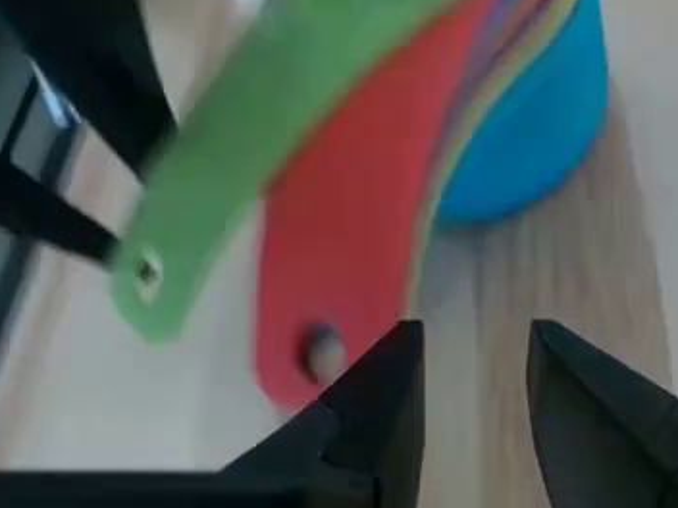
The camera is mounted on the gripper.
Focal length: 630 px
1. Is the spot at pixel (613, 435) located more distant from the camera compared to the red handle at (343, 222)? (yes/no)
no
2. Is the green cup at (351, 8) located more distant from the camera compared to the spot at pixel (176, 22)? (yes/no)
no
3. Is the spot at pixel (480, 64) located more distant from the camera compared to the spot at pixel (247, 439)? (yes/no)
no
